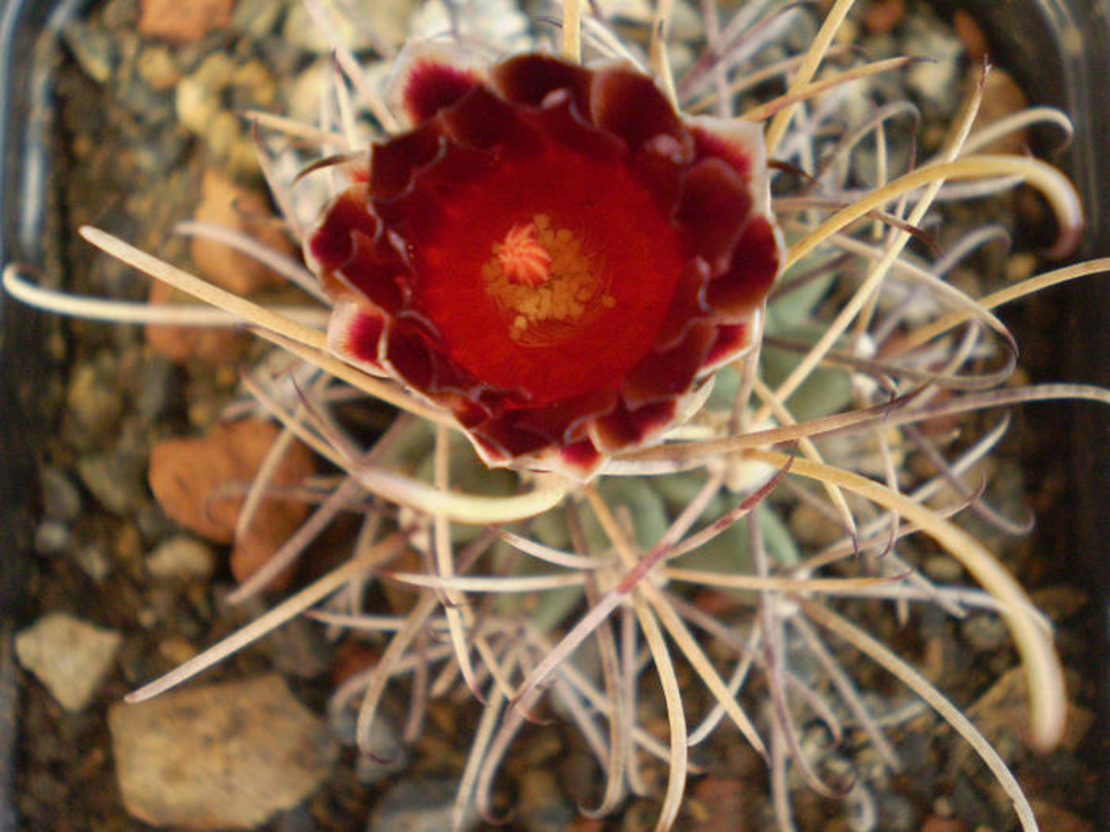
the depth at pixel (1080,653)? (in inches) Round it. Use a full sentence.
Pixel (1080,653) appears at a camera distance of 4 in.

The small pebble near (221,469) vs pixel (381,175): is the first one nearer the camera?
nope

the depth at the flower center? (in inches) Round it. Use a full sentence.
From the viewpoint of this photo, the flower center is 3 in away.

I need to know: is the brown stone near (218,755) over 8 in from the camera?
nope

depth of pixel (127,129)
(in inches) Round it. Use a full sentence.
Pixel (127,129) appears at a camera distance of 5 in.

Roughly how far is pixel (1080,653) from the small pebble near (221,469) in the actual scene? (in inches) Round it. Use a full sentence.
The actual distance between pixel (1080,653) and the small pebble near (221,469) is close to 3 in.

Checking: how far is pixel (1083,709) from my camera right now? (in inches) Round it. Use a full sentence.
The distance between the lens and pixel (1083,709) is 4 in.

